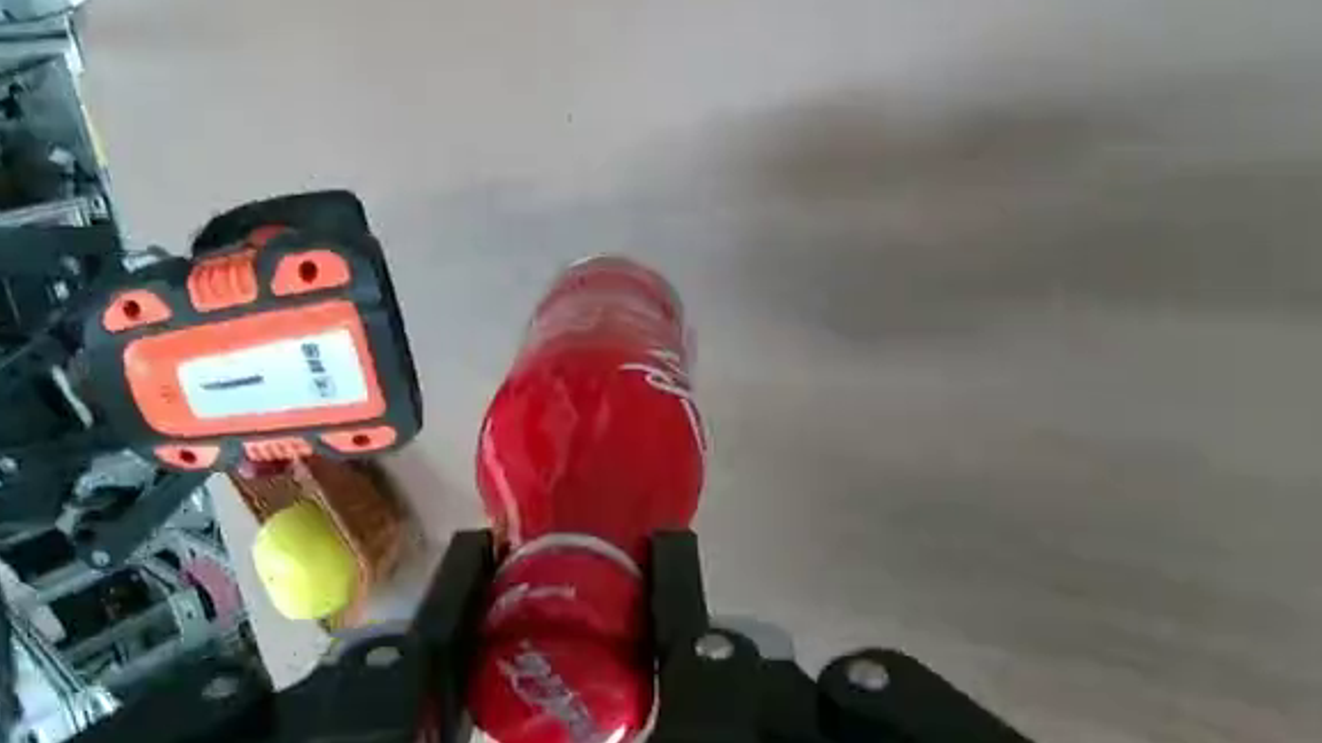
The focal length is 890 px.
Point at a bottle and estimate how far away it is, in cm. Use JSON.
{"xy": [586, 436], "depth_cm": 16.9}
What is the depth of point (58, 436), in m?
0.299
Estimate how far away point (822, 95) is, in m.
0.423
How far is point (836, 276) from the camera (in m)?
0.445
